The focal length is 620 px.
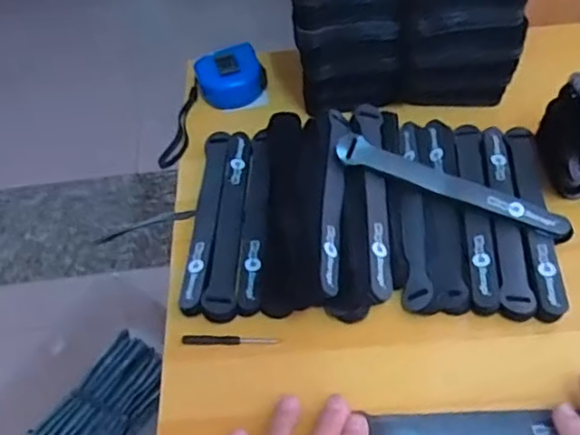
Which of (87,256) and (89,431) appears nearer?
(89,431)

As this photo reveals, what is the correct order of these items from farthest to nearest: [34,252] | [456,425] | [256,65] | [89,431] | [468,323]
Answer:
[34,252], [89,431], [256,65], [468,323], [456,425]

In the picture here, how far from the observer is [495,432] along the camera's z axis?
43.9cm

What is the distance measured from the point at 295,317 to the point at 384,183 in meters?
0.139

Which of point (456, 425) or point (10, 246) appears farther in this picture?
point (10, 246)

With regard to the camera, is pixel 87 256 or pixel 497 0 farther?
pixel 87 256

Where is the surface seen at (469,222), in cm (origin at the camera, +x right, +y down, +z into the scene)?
(15.3, 0.4, 52.7)

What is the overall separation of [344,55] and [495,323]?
0.268 metres

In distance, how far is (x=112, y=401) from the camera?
934mm

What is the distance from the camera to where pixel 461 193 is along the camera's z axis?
0.523 metres

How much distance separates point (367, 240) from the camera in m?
0.500

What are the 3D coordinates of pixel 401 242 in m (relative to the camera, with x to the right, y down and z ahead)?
(0.093, 0.021, 0.514)

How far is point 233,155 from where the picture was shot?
595 mm

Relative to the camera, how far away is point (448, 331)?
19.38 inches

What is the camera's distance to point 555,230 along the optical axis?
50.6 cm

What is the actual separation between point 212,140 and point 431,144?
0.692 feet

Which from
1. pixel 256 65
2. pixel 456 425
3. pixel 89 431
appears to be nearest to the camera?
pixel 456 425

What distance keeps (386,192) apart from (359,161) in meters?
0.035

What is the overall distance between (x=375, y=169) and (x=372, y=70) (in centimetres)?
10.3

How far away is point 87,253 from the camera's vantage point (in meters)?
1.191

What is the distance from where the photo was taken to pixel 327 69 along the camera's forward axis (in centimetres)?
57.7

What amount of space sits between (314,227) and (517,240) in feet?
0.552

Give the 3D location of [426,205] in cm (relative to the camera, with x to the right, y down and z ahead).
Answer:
(11.8, -1.1, 53.7)
